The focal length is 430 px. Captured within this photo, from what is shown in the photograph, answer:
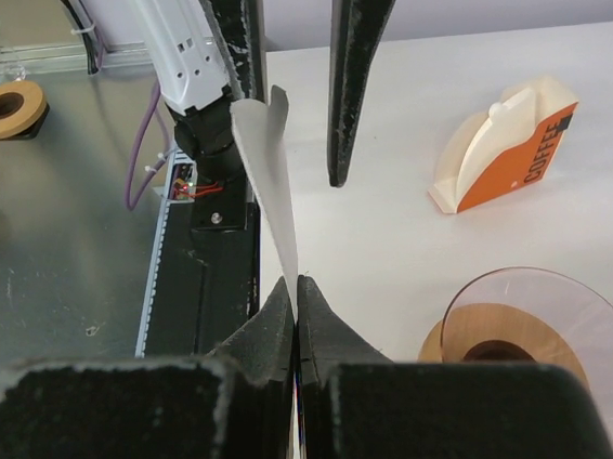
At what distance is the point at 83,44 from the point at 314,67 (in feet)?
1.43

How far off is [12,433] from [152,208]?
1.917ft

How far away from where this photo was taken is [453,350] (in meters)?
0.32

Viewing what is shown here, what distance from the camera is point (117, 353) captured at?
476mm

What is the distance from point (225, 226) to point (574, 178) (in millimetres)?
462

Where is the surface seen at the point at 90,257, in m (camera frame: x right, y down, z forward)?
(-0.283, 0.036, 0.547)

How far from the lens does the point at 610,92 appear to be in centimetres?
63.2

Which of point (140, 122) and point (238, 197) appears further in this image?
point (140, 122)

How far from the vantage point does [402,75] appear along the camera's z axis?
686 millimetres

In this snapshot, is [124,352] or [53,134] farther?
[53,134]

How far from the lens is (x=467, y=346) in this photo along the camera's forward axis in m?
0.32

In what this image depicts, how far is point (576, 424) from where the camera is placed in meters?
0.03

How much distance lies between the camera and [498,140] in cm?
50.0

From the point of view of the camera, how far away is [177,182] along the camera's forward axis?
600 millimetres

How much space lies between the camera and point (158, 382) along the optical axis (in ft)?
0.11

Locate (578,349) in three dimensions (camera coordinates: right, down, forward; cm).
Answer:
(18.9, 8.3, 29.3)

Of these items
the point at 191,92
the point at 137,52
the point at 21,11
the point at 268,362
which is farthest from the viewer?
the point at 21,11

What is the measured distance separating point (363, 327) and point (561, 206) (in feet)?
0.99

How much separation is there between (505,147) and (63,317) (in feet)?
1.84

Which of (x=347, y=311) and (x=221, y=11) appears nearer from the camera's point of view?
(x=221, y=11)

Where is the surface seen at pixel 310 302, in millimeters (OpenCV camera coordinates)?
(1, 20, 113)

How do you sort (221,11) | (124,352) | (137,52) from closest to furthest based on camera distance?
(221,11)
(124,352)
(137,52)

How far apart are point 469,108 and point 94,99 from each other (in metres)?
0.61
